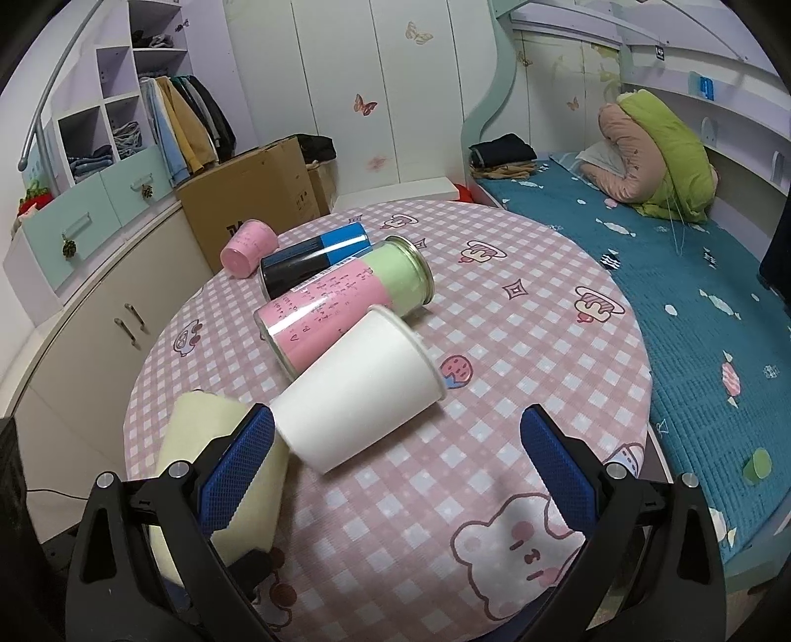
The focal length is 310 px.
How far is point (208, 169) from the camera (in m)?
1.050
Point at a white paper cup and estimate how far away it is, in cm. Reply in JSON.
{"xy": [360, 389], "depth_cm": 15.4}
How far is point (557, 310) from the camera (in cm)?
23.8
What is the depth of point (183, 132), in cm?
85.2
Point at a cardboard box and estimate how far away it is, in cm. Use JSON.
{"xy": [257, 197], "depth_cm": 90.7}
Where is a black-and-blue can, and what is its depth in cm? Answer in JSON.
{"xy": [311, 261], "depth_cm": 26.7}
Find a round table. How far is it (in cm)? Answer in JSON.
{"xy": [544, 375], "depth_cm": 19.5}
